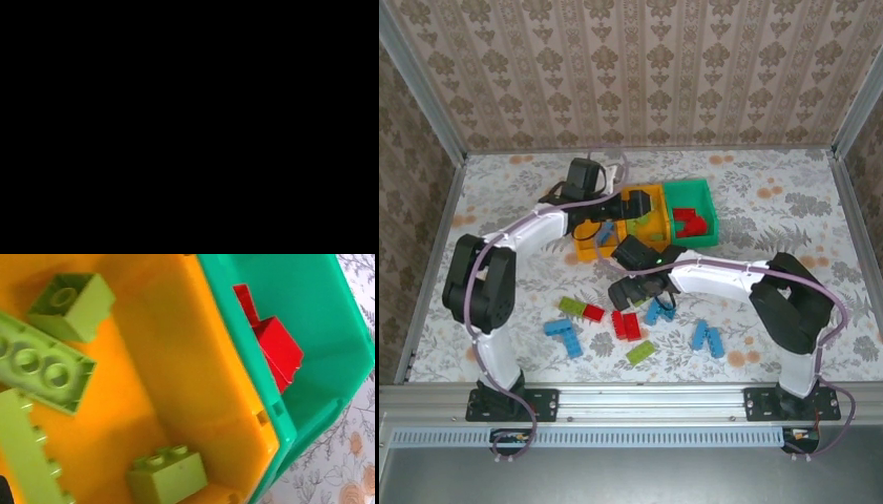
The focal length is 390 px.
**How far does the TCP still need to travel forward to reach the level of the orange-yellow bin at (189, 362)? Measure in cm.**
10.5 cm

**So if I just push forward from here, do I pass within 4 cm of the orange-yellow bin at (189, 362)?**
Yep

